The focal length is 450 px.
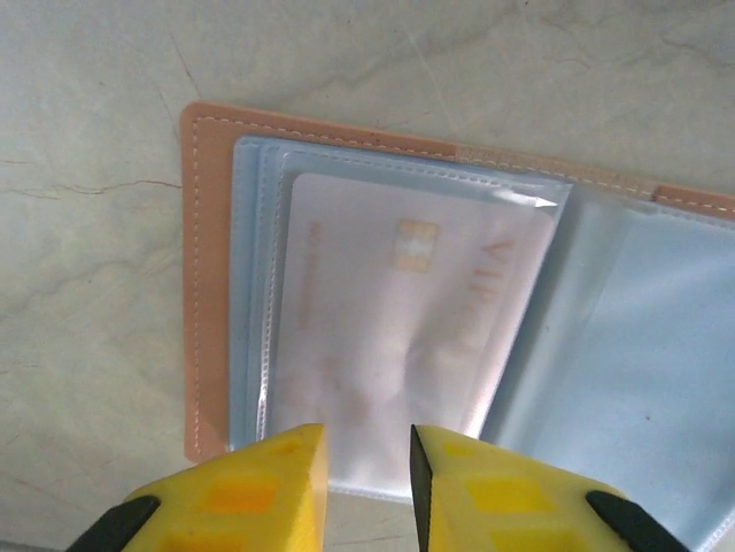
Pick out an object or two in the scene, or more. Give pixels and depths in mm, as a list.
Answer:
- pale credit card [402,312]: 118 mm

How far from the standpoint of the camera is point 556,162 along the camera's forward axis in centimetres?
9.9

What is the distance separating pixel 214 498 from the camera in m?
0.068

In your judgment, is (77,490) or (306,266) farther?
(77,490)

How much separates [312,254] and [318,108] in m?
0.034

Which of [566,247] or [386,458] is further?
[386,458]

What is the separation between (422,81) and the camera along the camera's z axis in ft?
0.307

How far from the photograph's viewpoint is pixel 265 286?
117 mm

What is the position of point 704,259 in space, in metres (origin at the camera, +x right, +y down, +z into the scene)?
(0.082, -0.004, 0.107)

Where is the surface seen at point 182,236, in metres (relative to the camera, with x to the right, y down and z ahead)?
(-0.045, -0.010, 0.112)

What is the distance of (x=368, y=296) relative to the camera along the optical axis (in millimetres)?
117

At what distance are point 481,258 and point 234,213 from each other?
0.199 ft

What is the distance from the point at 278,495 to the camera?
0.064 m

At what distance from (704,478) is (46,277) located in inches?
7.76

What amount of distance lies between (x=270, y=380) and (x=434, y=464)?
68 millimetres

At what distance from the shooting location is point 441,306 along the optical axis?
0.382ft

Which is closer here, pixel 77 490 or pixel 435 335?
pixel 435 335

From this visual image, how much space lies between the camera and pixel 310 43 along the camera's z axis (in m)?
0.092
